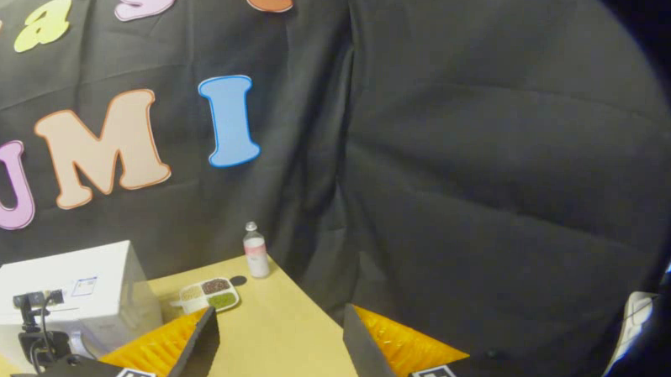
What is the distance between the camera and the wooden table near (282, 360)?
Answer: The depth is 42.4 cm.
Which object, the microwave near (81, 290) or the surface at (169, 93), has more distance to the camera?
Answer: The surface at (169, 93) sits farther back.
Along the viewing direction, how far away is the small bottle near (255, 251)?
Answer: I'd say 67.0 cm.
